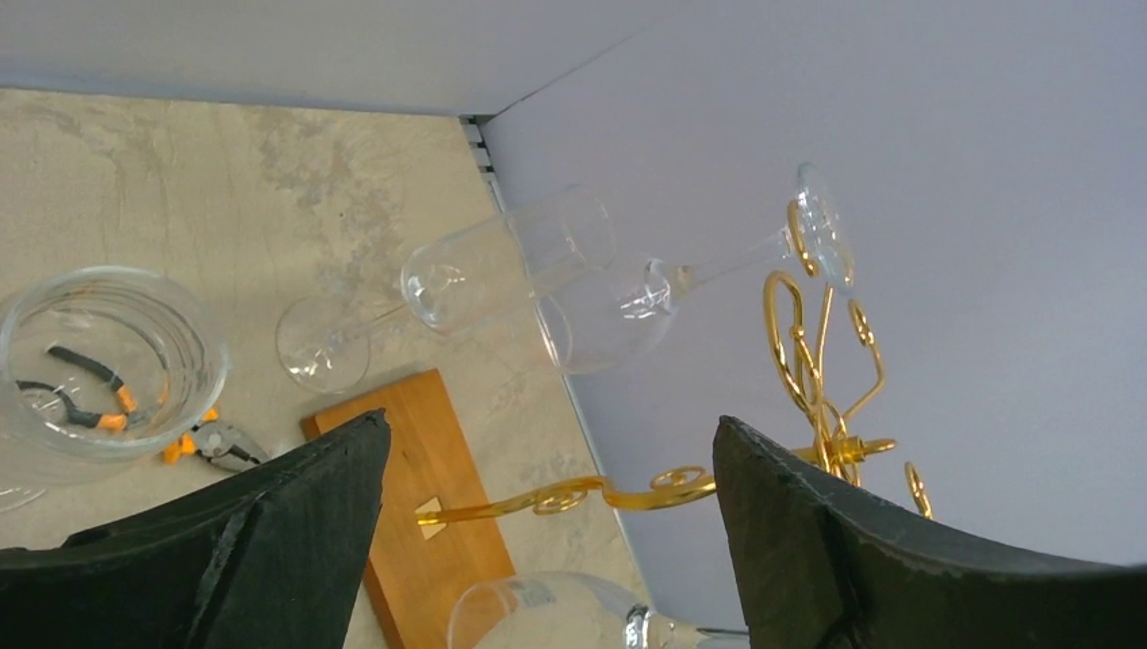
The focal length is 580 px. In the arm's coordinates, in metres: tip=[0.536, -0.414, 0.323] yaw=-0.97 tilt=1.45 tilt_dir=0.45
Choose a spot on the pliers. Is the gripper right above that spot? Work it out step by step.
Pliers: pixel (94, 419)
Where the gripper would land: (117, 549)
Gap right in the picture ≈ -0.035 m
Gap up in the picture ≈ 0.059 m
Picture right, in the arm's axes = (cos(yaw), sin(yaw)) = (cos(-0.97), sin(-0.97)) = (0.565, -0.825)
Picture up, in the arm's axes = (-sin(yaw), cos(yaw)) = (0.825, 0.565)
Move = gap right × picture right + gap up × picture up = -0.035 × (0.565, -0.825) + 0.059 × (0.825, 0.565) = (0.029, 0.062) m
New position = tip + move = (0.536, -0.414) + (0.029, 0.062) = (0.565, -0.352) m
Distance to move = √(0.029² + 0.062²) = 0.068 m
Lined up (within 0.02 m)? 0.068 ≥ 0.02, so no
